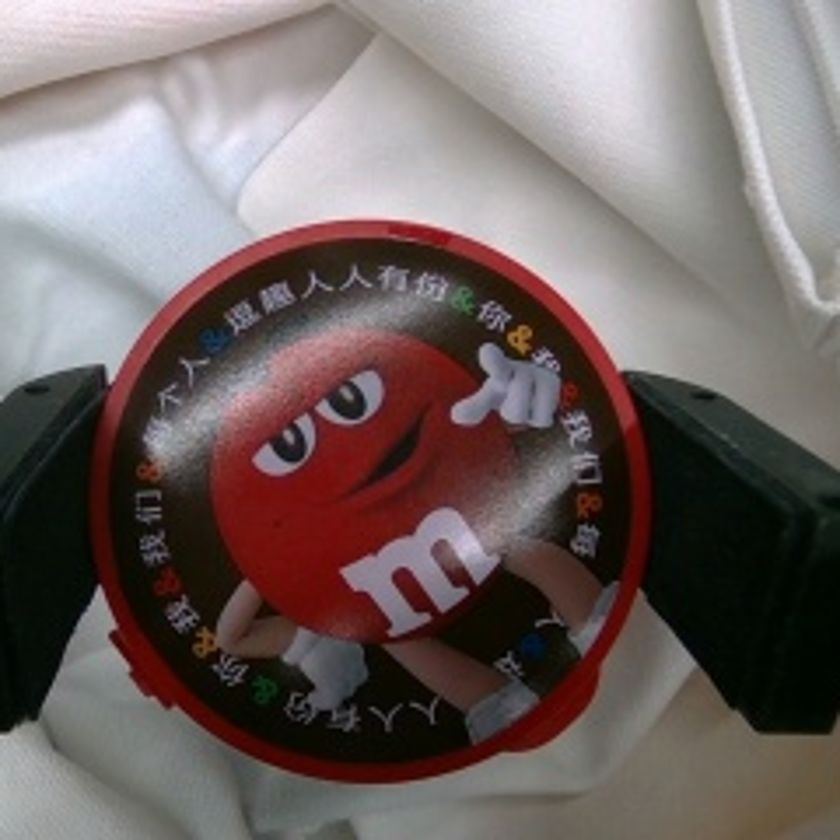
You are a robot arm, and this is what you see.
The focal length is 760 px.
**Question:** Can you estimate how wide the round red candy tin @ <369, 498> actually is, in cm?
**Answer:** roughly 5.7 centimetres

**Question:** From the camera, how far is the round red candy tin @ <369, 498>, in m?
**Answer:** 0.076 metres.

